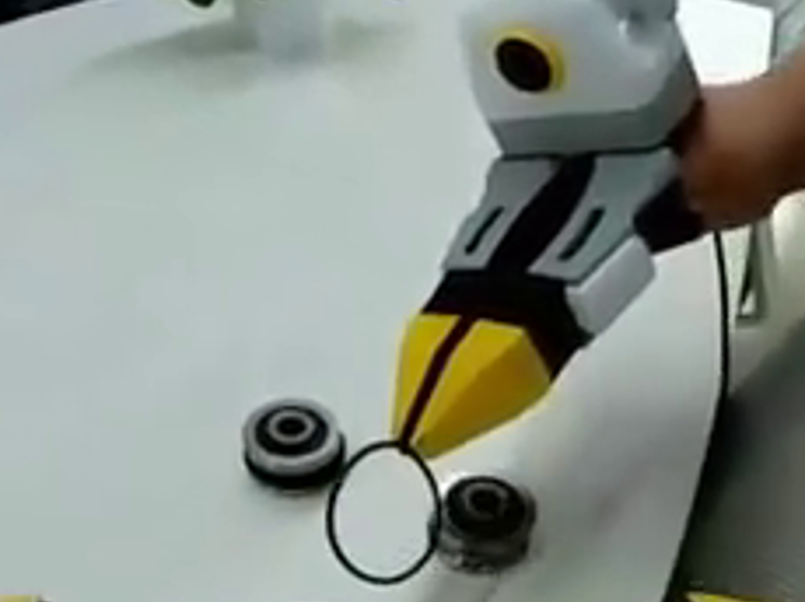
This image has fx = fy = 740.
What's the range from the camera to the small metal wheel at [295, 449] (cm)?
29.9 cm
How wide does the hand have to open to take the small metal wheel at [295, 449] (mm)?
42 mm
